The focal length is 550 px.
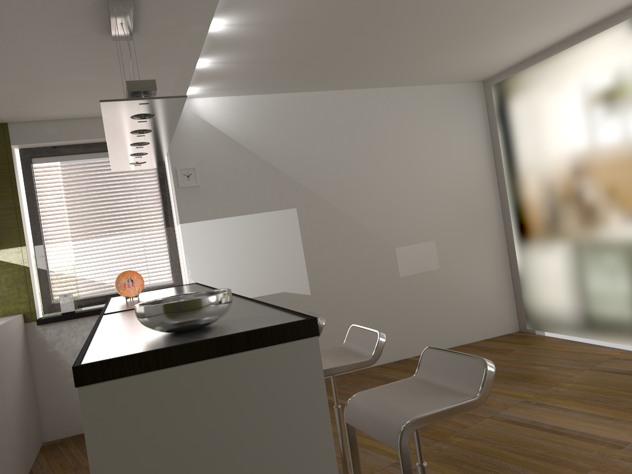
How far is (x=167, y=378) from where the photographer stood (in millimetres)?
1456

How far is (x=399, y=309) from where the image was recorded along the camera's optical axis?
5525 millimetres

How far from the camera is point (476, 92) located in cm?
594

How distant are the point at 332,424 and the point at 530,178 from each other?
319 centimetres

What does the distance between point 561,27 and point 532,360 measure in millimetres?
2819

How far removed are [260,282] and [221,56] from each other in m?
2.06

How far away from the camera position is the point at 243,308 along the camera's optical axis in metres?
2.15

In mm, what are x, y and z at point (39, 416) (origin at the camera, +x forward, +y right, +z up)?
(4529, -2290, -1489)

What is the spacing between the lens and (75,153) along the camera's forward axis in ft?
16.0

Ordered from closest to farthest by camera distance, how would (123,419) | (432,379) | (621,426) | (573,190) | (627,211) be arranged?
(123,419) → (432,379) → (621,426) → (627,211) → (573,190)

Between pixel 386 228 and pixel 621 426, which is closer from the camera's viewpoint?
pixel 621 426

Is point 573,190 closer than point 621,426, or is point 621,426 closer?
point 621,426

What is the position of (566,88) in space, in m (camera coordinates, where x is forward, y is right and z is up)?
(4.89, 2.23, 1.33)

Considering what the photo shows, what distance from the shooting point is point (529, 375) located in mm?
4400

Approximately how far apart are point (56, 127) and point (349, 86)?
267 cm

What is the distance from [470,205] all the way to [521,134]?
887mm

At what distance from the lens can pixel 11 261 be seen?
451cm

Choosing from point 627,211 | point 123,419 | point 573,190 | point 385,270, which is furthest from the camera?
point 385,270

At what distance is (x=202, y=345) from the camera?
1487 mm

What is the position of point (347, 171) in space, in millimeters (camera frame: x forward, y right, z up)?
(5405, 314, 649)

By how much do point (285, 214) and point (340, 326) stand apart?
1206 millimetres

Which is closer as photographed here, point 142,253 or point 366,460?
point 366,460

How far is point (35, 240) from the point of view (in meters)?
4.72
